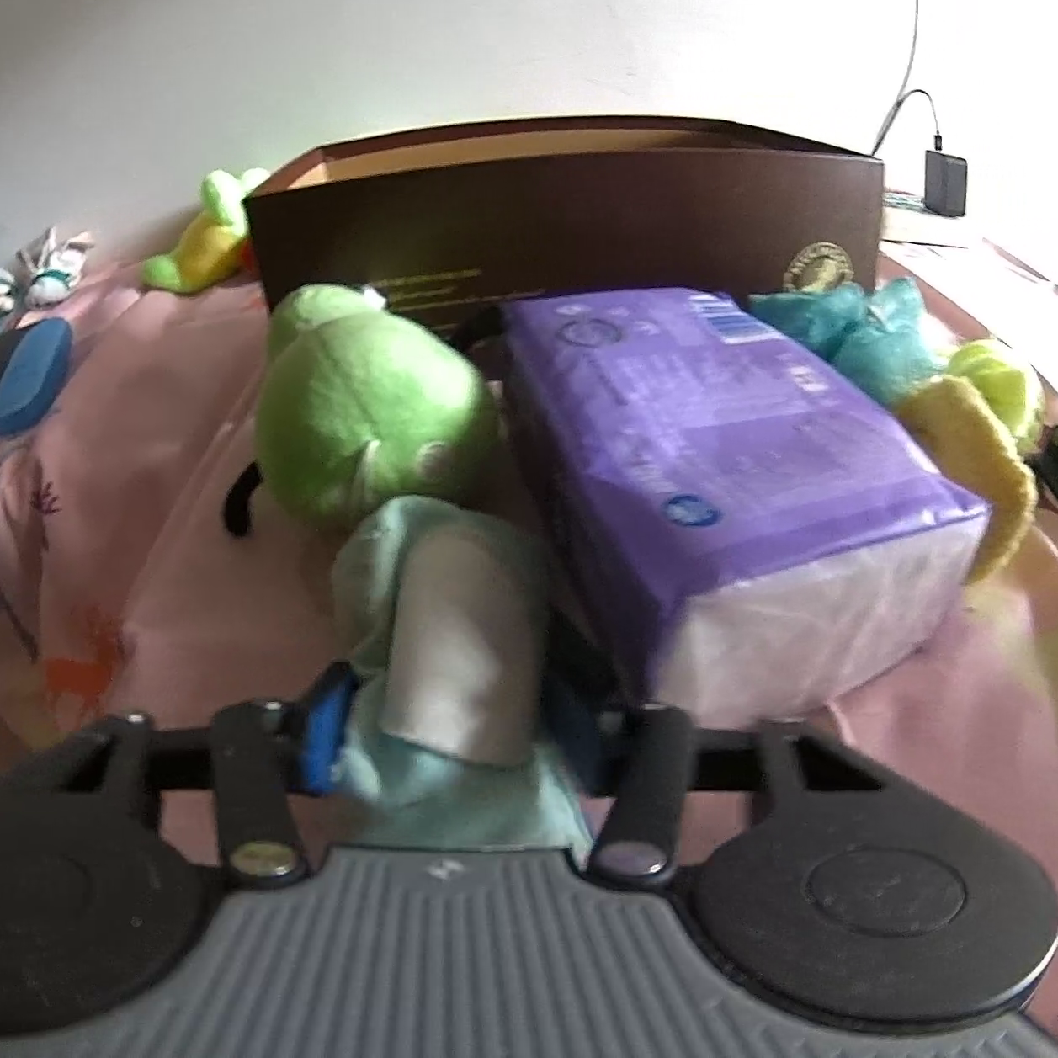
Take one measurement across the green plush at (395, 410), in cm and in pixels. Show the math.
Physical size ≈ 7.6 cm
Opposite edges: (257, 410), (500, 410)
Size in the image = 500 − 257 = 243 px
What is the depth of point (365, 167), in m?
0.397
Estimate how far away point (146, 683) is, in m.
0.182
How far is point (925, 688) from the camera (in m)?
0.137
